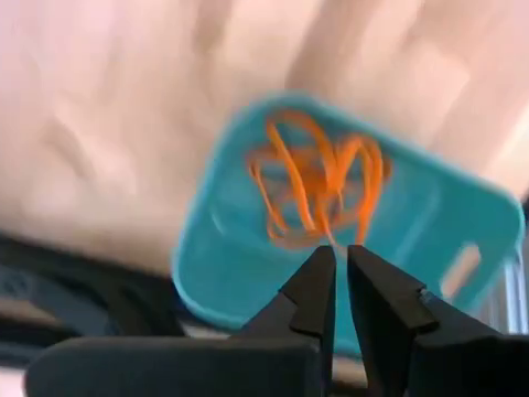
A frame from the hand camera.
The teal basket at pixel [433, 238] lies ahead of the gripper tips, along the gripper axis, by 4.1 inches.
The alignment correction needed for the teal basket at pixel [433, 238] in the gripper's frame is 2.7 inches to the right and 1.6 inches down.
